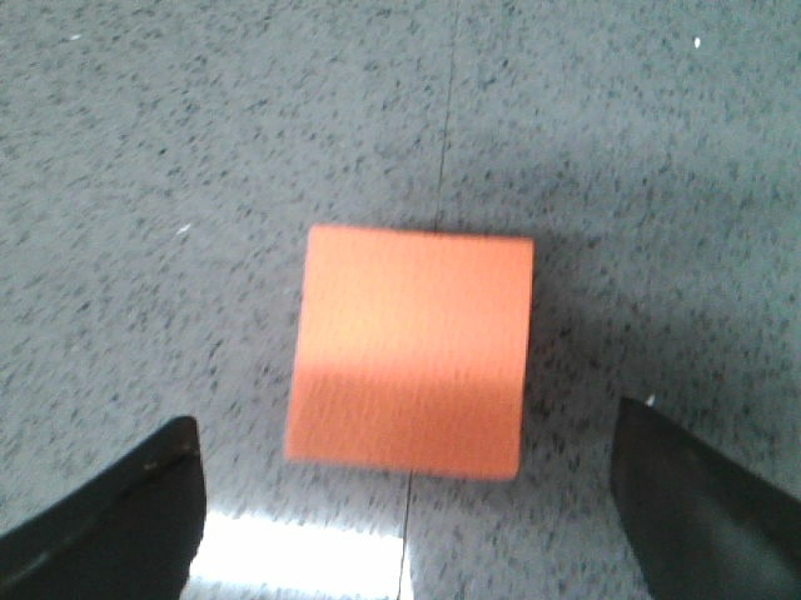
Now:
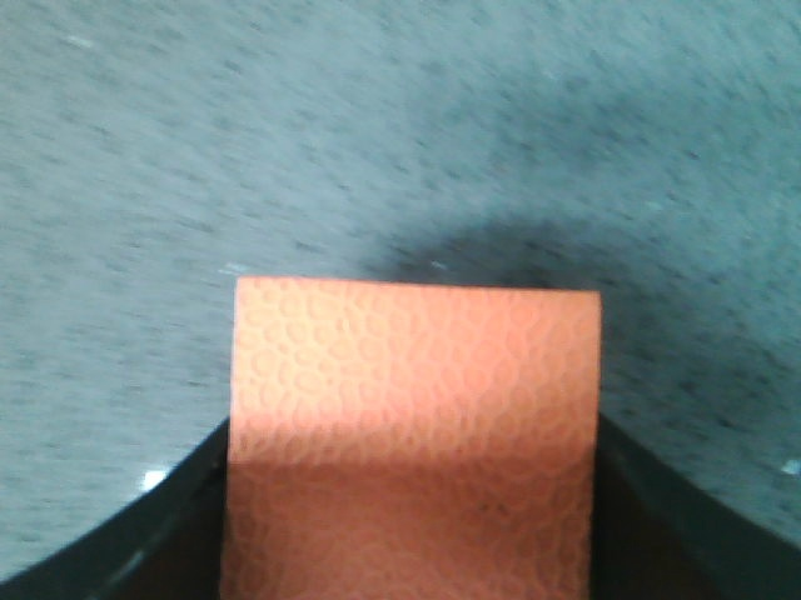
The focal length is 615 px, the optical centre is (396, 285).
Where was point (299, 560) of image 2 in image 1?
on the gripper
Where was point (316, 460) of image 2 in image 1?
moved
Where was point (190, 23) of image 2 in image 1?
[152, 30]
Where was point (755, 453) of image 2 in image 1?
[608, 388]
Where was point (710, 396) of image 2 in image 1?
[571, 342]
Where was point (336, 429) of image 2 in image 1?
moved
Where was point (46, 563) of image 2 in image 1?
on the gripper
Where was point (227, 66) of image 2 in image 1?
[181, 66]
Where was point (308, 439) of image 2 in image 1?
moved
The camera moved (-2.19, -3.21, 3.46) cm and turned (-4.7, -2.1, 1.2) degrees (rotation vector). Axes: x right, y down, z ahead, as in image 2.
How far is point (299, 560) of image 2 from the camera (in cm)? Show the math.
Same point in image 1: it moves with the camera, so can't triangulate
Estimated depth ≈ 7.8 cm
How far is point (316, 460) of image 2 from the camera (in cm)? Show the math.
Same point in image 1: it moved, so can't triangulate
Estimated depth ≈ 9.2 cm
